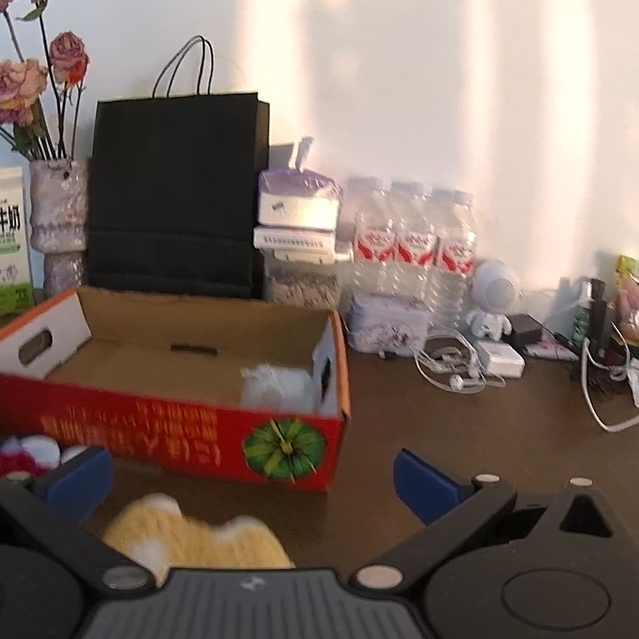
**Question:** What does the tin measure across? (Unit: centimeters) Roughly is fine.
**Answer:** Roughly 11 centimetres

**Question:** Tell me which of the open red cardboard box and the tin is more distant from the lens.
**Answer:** The tin

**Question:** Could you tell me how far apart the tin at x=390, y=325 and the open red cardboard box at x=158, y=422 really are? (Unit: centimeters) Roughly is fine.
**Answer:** Roughly 36 centimetres

